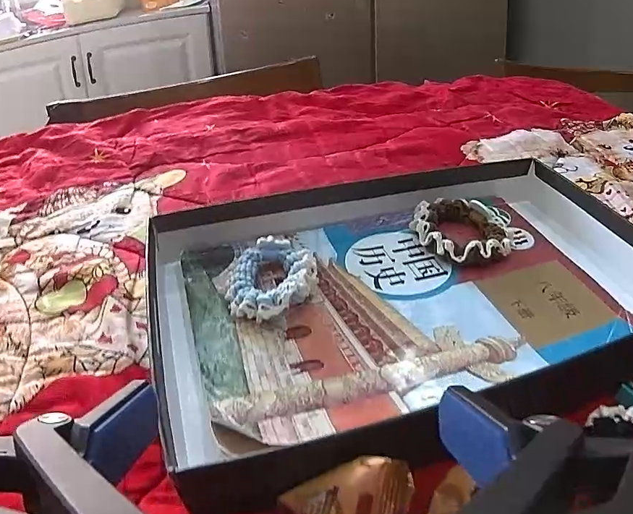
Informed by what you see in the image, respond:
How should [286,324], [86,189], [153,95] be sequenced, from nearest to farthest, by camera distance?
[286,324]
[86,189]
[153,95]

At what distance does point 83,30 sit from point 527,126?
61.49 inches

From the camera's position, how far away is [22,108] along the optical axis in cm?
165.2

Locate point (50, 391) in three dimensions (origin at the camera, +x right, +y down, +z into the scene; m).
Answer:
(-0.150, 0.076, 0.272)

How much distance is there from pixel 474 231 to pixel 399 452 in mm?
214

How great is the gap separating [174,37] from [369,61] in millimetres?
679

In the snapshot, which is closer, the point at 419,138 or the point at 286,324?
the point at 286,324

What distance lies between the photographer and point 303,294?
314mm

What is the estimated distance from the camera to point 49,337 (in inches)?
12.24

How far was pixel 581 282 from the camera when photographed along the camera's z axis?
33.4 centimetres

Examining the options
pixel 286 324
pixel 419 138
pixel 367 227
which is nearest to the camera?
pixel 286 324

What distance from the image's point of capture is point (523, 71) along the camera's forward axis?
0.86 metres

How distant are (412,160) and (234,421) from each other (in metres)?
0.35

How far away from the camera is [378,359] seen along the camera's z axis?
0.28 metres

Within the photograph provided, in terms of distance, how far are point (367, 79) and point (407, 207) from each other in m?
1.23

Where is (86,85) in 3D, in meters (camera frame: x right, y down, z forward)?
(-0.792, -0.595, 1.678)

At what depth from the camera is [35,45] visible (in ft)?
5.13

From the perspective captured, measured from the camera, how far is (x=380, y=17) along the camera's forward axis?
1461 mm

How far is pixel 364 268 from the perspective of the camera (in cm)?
35.6

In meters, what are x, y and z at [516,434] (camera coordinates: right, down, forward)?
(0.041, 0.037, 0.102)

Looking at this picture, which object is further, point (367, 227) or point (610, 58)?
point (610, 58)

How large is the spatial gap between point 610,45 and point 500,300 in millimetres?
1270

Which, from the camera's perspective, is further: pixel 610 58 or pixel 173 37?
pixel 173 37
